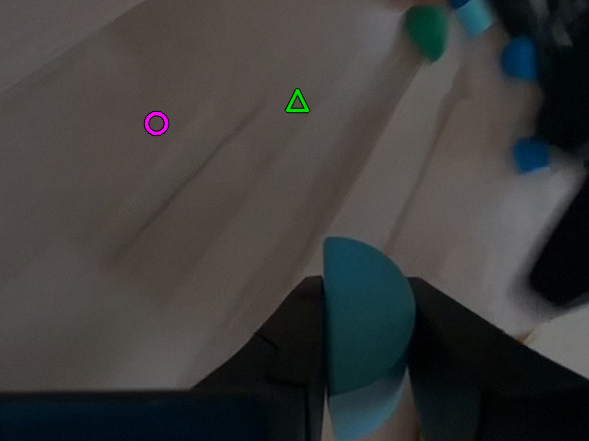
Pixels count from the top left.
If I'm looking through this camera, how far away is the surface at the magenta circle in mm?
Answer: about 195 mm
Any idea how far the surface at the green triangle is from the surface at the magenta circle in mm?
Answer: about 87 mm
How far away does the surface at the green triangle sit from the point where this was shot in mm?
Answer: about 252 mm
